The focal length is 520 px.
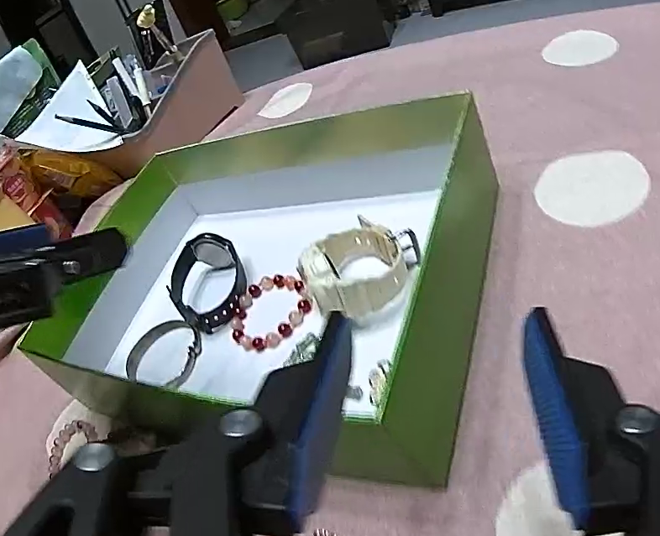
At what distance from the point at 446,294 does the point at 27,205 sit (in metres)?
0.518

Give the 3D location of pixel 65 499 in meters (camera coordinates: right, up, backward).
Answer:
(-0.044, -0.037, -0.069)

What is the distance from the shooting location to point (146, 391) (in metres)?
0.231

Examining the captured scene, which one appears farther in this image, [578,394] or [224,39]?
[224,39]

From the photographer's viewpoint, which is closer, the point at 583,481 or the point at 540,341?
the point at 583,481

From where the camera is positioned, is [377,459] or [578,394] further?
[377,459]

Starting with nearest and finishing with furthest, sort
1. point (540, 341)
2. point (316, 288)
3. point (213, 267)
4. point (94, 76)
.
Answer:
point (540, 341), point (316, 288), point (213, 267), point (94, 76)

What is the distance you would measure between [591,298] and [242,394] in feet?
0.660

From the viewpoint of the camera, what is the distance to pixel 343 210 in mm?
375

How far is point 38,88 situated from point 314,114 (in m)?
0.481

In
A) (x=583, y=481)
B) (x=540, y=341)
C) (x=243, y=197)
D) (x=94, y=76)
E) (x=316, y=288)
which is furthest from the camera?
(x=94, y=76)

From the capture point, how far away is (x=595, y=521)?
0.209ft

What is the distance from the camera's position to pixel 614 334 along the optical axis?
218 millimetres

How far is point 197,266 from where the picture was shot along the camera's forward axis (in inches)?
16.15

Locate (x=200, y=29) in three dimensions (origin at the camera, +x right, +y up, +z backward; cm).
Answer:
(-78.3, 128.8, -263.1)

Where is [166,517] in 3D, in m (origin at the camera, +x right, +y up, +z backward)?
(-0.029, -0.042, -0.077)

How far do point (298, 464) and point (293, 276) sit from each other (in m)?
0.272

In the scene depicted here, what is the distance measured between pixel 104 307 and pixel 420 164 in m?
0.259

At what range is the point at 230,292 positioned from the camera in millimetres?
341

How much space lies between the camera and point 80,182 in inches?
21.76

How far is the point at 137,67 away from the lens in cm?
54.9

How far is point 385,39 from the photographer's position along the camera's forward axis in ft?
5.669

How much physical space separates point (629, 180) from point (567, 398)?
0.249 metres
